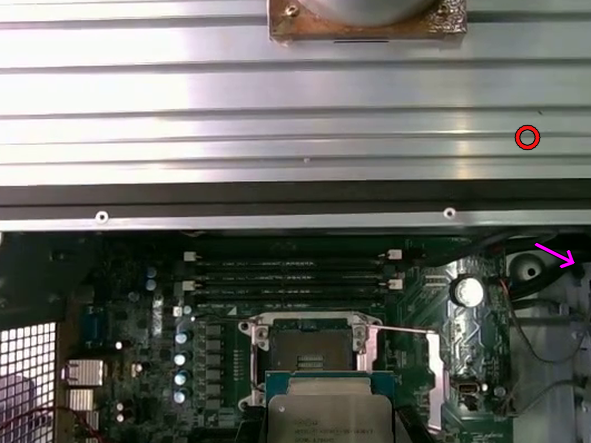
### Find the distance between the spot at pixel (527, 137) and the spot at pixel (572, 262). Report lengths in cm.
about 10.4cm

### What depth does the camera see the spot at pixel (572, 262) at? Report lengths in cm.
about 32.4cm

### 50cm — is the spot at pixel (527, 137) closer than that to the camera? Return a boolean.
true

